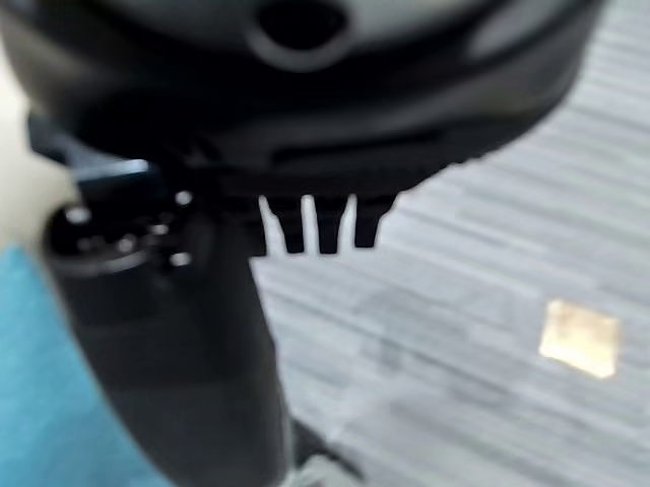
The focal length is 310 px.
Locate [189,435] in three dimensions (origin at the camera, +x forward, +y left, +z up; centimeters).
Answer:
(8.0, 3.5, -4.7)

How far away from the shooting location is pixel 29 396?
286 mm

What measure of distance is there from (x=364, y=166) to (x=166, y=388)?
6.8 centimetres

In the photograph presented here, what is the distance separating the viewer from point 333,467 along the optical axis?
522mm

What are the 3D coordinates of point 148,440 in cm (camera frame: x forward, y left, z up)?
(7.9, 4.5, -4.8)

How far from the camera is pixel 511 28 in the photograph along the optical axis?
0.04m

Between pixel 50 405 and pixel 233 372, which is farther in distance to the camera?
pixel 50 405

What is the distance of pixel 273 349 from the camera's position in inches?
3.63

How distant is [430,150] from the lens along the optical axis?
0.06 metres

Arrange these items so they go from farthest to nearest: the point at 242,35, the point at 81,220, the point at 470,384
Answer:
the point at 470,384, the point at 81,220, the point at 242,35

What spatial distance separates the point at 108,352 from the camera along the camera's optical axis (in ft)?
0.22

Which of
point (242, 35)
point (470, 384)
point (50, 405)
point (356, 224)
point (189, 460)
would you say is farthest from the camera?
point (470, 384)

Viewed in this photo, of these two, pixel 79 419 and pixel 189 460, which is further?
pixel 79 419

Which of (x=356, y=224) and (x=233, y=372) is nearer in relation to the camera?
(x=233, y=372)

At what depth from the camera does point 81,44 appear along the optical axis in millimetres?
42

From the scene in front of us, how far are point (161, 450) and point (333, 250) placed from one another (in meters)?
0.10

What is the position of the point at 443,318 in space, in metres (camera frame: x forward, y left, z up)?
(0.614, -0.239, -0.128)

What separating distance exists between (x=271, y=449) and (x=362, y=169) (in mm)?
87

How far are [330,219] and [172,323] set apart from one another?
7.6cm

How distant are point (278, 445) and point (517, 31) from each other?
0.379ft

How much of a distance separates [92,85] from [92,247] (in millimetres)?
31

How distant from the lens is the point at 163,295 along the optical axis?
0.205ft

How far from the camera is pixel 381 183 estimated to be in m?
0.07
